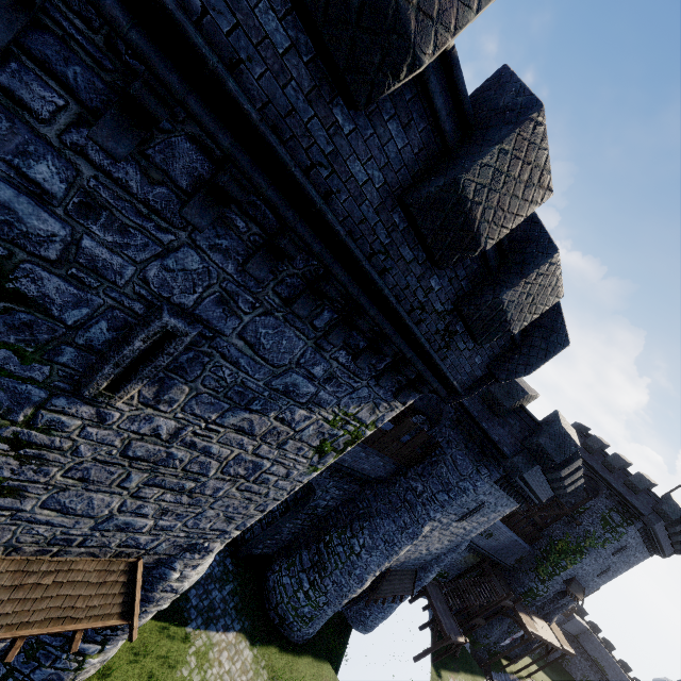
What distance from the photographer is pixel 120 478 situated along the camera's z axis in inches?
254

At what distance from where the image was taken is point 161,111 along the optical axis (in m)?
3.11

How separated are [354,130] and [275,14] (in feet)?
3.90

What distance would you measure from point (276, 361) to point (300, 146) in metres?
3.55

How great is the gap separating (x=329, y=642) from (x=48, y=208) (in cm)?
2459

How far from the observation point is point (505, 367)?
8.05m

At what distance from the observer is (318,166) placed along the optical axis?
3.82 m

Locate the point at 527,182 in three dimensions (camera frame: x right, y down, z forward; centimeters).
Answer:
(243, -205, 443)

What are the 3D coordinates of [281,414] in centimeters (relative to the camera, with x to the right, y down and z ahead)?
(-123, 154, 710)

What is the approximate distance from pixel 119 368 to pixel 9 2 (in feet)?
12.3

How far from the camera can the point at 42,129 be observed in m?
3.15

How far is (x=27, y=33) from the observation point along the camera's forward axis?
2771mm

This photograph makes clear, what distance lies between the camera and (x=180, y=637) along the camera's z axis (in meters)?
13.4

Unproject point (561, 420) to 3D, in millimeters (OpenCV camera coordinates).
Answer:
(9762, 3552, 15055)

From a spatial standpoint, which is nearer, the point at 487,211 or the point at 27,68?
the point at 27,68

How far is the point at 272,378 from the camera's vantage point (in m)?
6.34

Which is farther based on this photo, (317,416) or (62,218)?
(317,416)

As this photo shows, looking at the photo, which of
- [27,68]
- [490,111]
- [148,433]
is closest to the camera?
[27,68]

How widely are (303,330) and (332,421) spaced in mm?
2999

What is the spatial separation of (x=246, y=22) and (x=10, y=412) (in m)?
5.65

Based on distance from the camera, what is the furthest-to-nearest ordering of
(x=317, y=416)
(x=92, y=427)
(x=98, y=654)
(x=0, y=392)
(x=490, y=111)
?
1. (x=98, y=654)
2. (x=317, y=416)
3. (x=92, y=427)
4. (x=0, y=392)
5. (x=490, y=111)

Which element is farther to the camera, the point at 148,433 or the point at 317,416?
the point at 317,416

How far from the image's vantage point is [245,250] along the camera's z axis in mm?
4605
